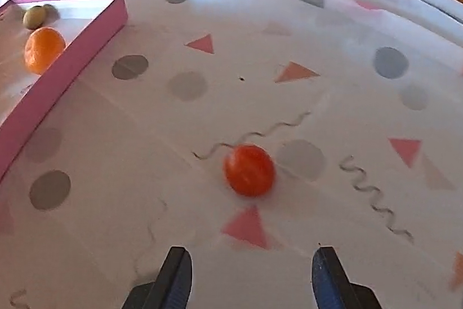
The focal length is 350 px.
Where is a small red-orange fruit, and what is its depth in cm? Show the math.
Location: (250, 170)
Edges: (249, 144), (249, 197)
Apparent size = 197 - 144 = 53 px
Actual size: about 3.1 cm
Distance from the camera = focal length * actual size / apparent size = 350 * 3.1 / 53 = 20.5 cm
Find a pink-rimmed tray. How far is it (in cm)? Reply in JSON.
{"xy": [33, 119], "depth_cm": 22.2}
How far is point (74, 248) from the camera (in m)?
0.18
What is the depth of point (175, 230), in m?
0.19
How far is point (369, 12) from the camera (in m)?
0.27
